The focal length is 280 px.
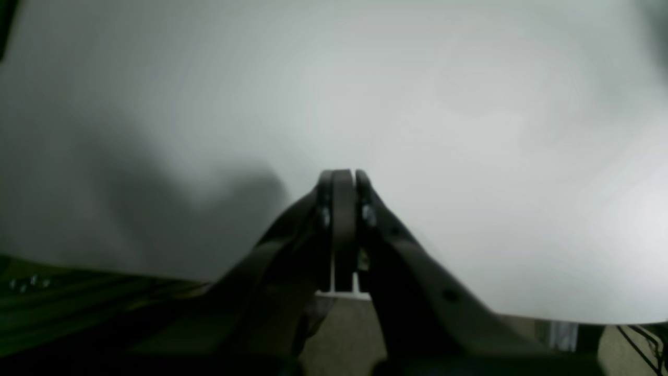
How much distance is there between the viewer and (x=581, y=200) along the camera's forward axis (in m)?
0.155

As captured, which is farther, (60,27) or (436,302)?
(60,27)

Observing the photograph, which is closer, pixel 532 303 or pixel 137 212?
pixel 532 303

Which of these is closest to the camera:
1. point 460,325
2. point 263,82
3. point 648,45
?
point 460,325

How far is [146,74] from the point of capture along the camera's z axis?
0.839 ft

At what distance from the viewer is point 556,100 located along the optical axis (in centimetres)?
16.0

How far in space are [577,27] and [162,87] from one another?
1.010 feet

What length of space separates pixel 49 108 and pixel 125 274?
7.56 inches

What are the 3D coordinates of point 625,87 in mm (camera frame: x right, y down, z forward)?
(155, -56, 151)

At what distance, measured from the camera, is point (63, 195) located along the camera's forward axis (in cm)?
27.9

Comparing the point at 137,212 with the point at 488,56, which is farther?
the point at 137,212

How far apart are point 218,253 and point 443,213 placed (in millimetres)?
174

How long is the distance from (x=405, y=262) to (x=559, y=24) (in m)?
0.182

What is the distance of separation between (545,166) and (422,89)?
0.085m

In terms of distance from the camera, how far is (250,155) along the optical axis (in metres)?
0.223

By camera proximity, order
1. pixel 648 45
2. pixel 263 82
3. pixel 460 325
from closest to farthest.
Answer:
pixel 460 325
pixel 648 45
pixel 263 82

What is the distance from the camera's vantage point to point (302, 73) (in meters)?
0.211

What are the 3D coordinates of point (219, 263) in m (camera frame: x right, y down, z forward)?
(-0.096, 0.058, 0.227)

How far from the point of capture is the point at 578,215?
0.155 metres

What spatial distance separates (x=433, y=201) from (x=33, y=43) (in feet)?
1.424

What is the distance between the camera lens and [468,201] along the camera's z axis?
0.172m

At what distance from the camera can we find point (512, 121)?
0.166 meters

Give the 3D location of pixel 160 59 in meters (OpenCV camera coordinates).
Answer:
(-0.161, -0.118, 0.253)
